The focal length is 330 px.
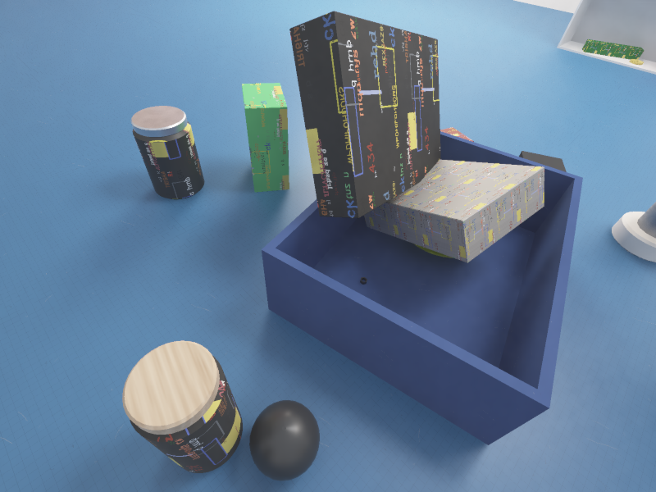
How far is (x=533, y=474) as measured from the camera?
0.34 m

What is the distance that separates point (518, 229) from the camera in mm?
598

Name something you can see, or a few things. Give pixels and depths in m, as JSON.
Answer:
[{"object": "jar", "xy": [168, 151], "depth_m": 0.525}, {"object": "box", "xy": [462, 207], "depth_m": 0.398}]

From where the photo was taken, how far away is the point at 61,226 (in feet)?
1.75

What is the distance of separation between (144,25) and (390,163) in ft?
4.55

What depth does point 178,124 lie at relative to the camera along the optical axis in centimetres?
51.6

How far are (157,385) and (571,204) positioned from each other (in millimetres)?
536

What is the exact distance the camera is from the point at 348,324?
363mm

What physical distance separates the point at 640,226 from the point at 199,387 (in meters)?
0.72

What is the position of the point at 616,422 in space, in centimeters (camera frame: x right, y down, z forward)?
(33.0, 20.3, 38.1)

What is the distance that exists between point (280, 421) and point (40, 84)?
1.09 m

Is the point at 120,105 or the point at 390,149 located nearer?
the point at 390,149

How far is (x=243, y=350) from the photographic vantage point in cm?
41.2

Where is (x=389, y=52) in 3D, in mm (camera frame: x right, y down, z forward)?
(73, -228, 393)

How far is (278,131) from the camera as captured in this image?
548 millimetres

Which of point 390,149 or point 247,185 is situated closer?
point 390,149

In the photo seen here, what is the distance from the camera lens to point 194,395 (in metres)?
0.24
